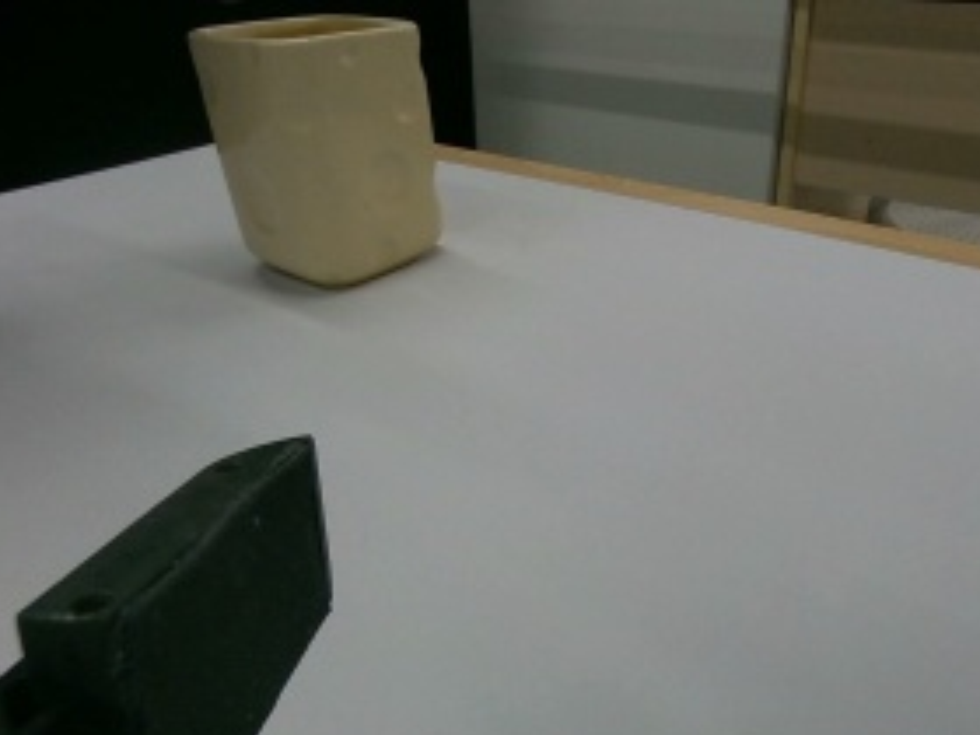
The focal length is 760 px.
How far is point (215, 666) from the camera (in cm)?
6.8
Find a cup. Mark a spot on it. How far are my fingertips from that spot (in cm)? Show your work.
Where the fingertips would meet: at (659, 477), depth ≈ 11.2 cm
Cup: at (309, 78), depth ≈ 31.0 cm
Ahead = object depth - fingertip depth = 31.0 - 11.2 = 19.8 cm
Right of the fingertips ≈ -12.7 cm
Down from the fingertips ≈ -14.9 cm
Distance = √(ahead² + right² + down²) = √(19.8² + (-12.7)² + (-14.9)²) = 27.8 cm
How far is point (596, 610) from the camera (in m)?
0.20
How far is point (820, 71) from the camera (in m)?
1.38
